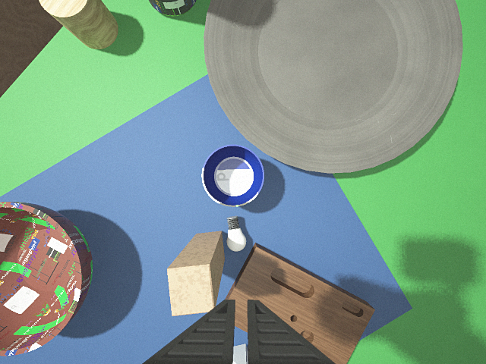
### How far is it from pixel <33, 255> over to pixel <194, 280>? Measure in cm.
roughly 21 cm

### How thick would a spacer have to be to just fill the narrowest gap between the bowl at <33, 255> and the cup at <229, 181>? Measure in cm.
roughly 11 cm

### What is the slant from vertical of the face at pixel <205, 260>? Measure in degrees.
roughly 0°

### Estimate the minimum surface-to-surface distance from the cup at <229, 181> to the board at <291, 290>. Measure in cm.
roughly 5 cm

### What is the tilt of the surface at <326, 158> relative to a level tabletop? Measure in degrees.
roughly 18°

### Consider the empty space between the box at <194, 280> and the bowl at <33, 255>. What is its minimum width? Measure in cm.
roughly 9 cm

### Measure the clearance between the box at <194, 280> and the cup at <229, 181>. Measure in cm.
roughly 3 cm

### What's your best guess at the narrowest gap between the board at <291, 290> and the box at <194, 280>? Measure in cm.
roughly 2 cm

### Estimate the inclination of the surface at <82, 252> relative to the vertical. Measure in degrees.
roughly 7°

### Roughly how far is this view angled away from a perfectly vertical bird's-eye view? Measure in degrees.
roughly 1°

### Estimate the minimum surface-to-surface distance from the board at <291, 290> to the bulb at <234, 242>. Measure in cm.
roughly 1 cm

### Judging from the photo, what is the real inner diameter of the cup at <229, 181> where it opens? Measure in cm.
roughly 5 cm

